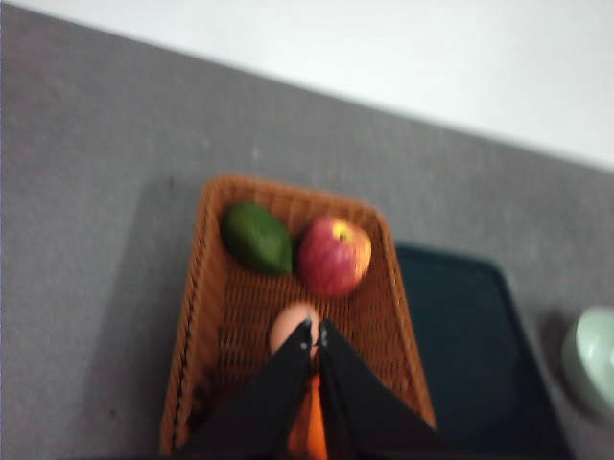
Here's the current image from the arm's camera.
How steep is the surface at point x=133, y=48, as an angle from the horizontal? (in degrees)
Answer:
0
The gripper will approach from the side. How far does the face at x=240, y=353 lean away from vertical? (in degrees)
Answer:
90
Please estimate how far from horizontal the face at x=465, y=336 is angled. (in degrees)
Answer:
1
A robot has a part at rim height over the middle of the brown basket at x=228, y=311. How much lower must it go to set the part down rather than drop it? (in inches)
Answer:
2.1
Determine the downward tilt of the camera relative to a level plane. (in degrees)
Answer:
46
